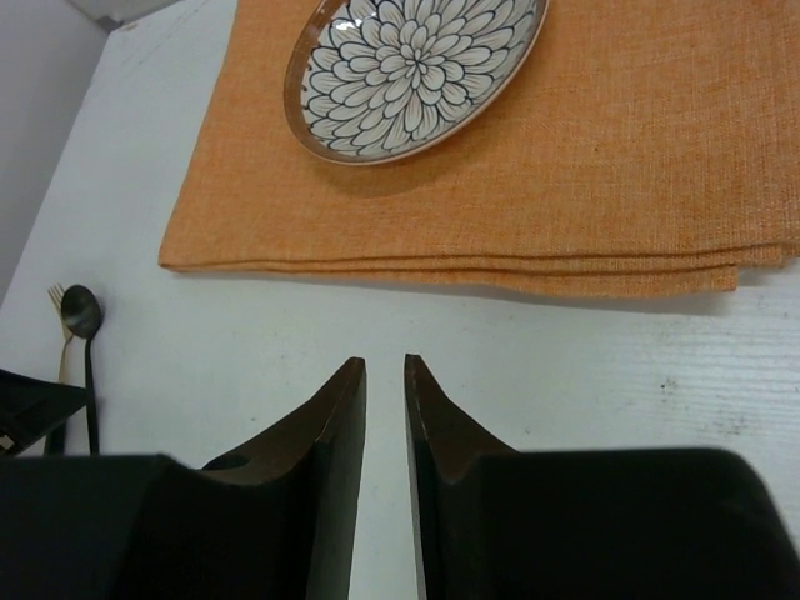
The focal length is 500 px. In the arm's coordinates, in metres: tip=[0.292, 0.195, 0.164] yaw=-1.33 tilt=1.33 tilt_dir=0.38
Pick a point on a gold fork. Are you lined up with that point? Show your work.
Gold fork: pixel (59, 443)
Where the gripper would land if lowered vertically: (518, 432)
Offset right in the picture ≈ -0.424 m
Offset up in the picture ≈ 0.024 m, ignoring height (the point only appears below the landing spot because of the viewpoint)
Picture right, in the arm's axes = (cos(yaw), sin(yaw)) = (cos(-1.33), sin(-1.33)) = (0.238, -0.971)
Picture up, in the arm's axes = (-sin(yaw), cos(yaw)) = (0.971, 0.238)
Move = offset right × picture right + offset up × picture up = -0.424 × (0.238, -0.971) + 0.024 × (0.971, 0.238) = (-0.078, 0.417) m
Goal = tip + move = (0.292, 0.195) + (-0.078, 0.417) = (0.214, 0.612) m
Length of the move = √((-0.078)² + 0.417²) = 0.424 m
Lined up (within 0.02 m)? 0.424 ≥ 0.02, so no
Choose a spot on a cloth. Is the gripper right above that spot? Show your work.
Cloth: pixel (631, 168)
Where the gripper would land if lowered vertically: (518, 432)
Offset right in the picture ≈ 0.081 m
Offset up in the picture ≈ 0.128 m
Picture right, in the arm's axes = (cos(yaw), sin(yaw)) = (cos(-1.33), sin(-1.33)) = (0.238, -0.971)
Picture up, in the arm's axes = (-sin(yaw), cos(yaw)) = (0.971, 0.238)
Move = offset right × picture right + offset up × picture up = 0.081 × (0.238, -0.971) + 0.128 × (0.971, 0.238) = (0.144, -0.048) m
Goal = tip + move = (0.292, 0.195) + (0.144, -0.048) = (0.436, 0.147) m
Length of the move = √(0.144² + (-0.048)²) = 0.152 m
Lined up (within 0.02 m)? 0.152 ≥ 0.02, so no
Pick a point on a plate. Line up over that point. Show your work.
Plate: pixel (388, 75)
Where the gripper would land if lowered vertically: (518, 432)
Offset right in the picture ≈ -0.064 m
Offset up in the picture ≈ 0.265 m
Picture right, in the arm's axes = (cos(yaw), sin(yaw)) = (cos(-1.33), sin(-1.33)) = (0.238, -0.971)
Picture up, in the arm's axes = (-sin(yaw), cos(yaw)) = (0.971, 0.238)
Move = offset right × picture right + offset up × picture up = -0.064 × (0.238, -0.971) + 0.265 × (0.971, 0.238) = (0.242, 0.125) m
Goal = tip + move = (0.292, 0.195) + (0.242, 0.125) = (0.534, 0.320) m
Length of the move = √(0.242² + 0.125²) = 0.272 m
Already lined up (within 0.02 m)? 0.272 ≥ 0.02, so no
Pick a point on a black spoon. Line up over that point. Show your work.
Black spoon: pixel (81, 313)
Where the gripper would land if lowered vertically: (518, 432)
Offset right in the picture ≈ -0.401 m
Offset up in the picture ≈ 0.141 m
Picture right, in the arm's axes = (cos(yaw), sin(yaw)) = (cos(-1.33), sin(-1.33)) = (0.238, -0.971)
Picture up, in the arm's axes = (-sin(yaw), cos(yaw)) = (0.971, 0.238)
Move = offset right × picture right + offset up × picture up = -0.401 × (0.238, -0.971) + 0.141 × (0.971, 0.238) = (0.041, 0.423) m
Goal = tip + move = (0.292, 0.195) + (0.041, 0.423) = (0.333, 0.618) m
Length of the move = √(0.041² + 0.423²) = 0.425 m
Already lined up (within 0.02 m)? 0.425 ≥ 0.02, so no
